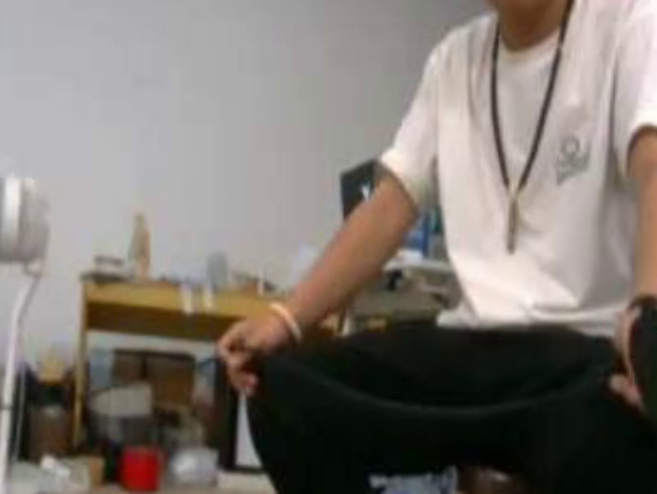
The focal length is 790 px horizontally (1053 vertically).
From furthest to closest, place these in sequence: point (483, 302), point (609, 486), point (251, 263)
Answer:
point (251, 263) → point (483, 302) → point (609, 486)

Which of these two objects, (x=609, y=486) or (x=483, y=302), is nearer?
(x=609, y=486)

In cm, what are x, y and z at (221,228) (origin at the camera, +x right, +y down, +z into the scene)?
(-69.6, -8.8, 514.0)

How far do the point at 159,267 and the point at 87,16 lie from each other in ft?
4.21

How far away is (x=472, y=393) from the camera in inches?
46.70

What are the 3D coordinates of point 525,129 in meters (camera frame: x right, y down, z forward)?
(0.297, -0.130, 1.248)

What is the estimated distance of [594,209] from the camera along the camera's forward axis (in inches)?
46.99

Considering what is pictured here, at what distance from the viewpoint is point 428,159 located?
1379 millimetres

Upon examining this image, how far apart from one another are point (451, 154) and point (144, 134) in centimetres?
400.9

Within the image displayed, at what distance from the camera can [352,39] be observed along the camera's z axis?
5606 mm

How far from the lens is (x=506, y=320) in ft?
4.07

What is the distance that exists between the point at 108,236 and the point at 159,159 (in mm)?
504

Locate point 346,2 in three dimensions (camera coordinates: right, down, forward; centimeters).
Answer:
(11.4, -125.8, 562.1)

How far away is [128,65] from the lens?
199.90 inches

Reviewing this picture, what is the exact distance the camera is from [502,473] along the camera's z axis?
1.19m

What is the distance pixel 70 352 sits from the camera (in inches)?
181.57

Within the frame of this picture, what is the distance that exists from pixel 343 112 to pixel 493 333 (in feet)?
14.35

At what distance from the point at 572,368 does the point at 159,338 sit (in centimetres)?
383.0

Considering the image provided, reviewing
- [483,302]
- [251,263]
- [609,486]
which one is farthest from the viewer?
[251,263]

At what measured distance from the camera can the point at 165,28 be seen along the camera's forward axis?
5.18m

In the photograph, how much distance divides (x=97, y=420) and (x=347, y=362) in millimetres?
2977
